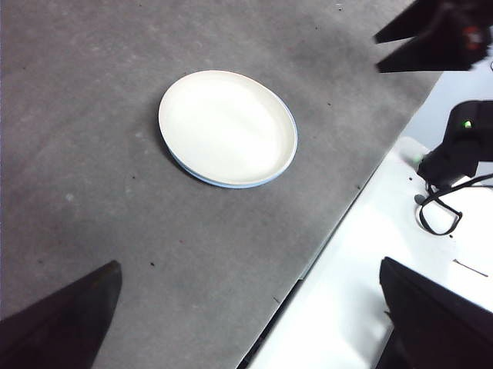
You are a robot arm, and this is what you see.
side-to-side offset of the white plate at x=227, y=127 from fingertips
39 millimeters to the left.
